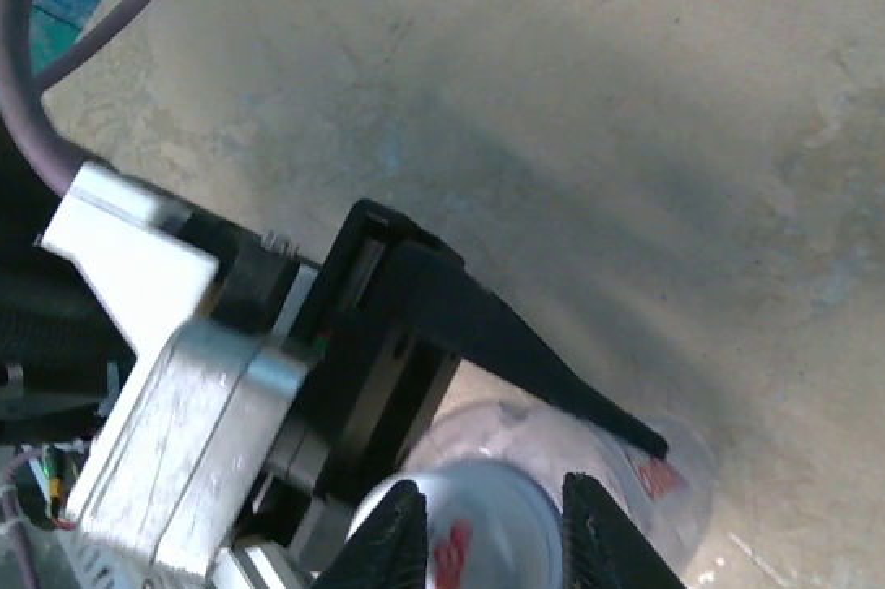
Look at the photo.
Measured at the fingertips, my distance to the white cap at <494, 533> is 5 millimetres.
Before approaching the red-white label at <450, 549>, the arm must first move 7 millimetres left and 7 millimetres down.
